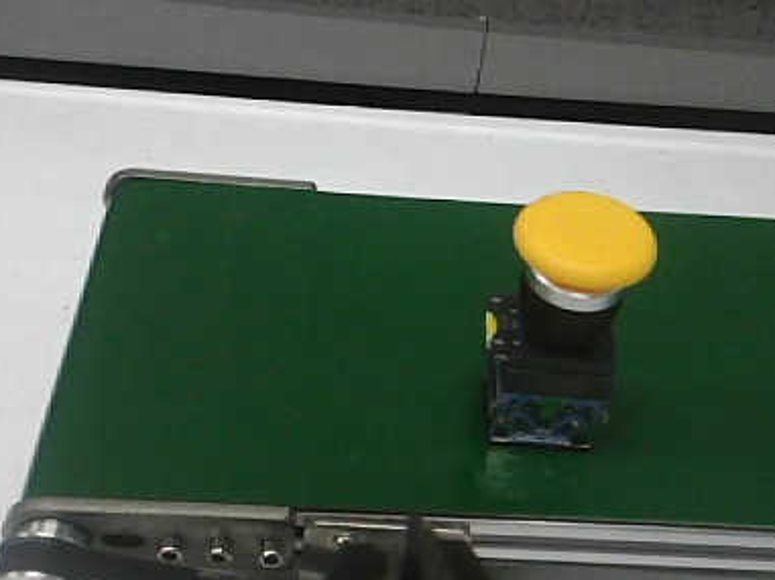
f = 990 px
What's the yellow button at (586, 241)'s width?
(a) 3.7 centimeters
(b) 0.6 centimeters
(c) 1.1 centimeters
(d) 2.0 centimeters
(a) 3.7 centimeters
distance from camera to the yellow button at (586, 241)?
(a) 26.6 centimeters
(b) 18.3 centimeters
(a) 26.6 centimeters
